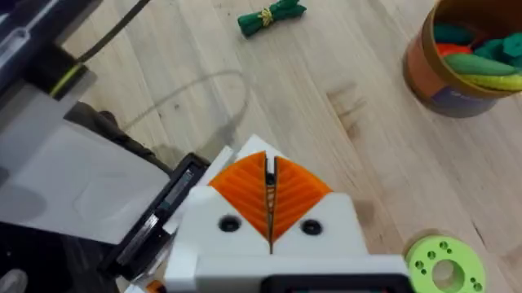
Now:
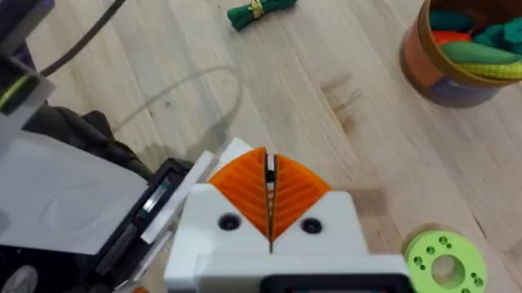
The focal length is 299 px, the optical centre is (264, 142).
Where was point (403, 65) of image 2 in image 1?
[406, 75]
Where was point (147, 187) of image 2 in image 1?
[168, 180]
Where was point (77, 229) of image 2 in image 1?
[101, 216]
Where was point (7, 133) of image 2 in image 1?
[53, 119]
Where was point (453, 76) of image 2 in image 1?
[455, 87]
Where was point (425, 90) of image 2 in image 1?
[427, 100]
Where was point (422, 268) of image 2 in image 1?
[423, 272]
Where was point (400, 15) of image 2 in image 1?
[404, 27]
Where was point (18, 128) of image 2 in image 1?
[62, 115]
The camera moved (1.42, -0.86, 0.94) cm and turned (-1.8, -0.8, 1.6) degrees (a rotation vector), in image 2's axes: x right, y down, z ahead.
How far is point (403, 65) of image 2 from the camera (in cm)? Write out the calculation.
Same point in image 1: (406, 75)
Lens distortion: small
With the camera's turn undone = (406, 75) rotated by (1.8, 0.8, -1.6) degrees = (410, 61)
Shift in x = 410 - 403 = 7 px, too small to triangulate
Depth by eye ~ 40.0 cm
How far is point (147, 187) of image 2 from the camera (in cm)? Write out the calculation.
Same point in image 1: (168, 180)
Lens distortion: small
With the camera's turn undone = (168, 180) rotated by (1.8, 0.8, -1.6) degrees = (174, 173)
Shift in x = 174 - 147 = 27 px
Pixels from centre = 174 - 264 = -90 px
Depth = (focal length * move right - pixels from centre * move ahead) / shift = (299 * 1.42 - (-90) * 0.94) / 27 = (424.58 - (-84.6)) / 27 = 509.18 / 27 = 18.9 cm
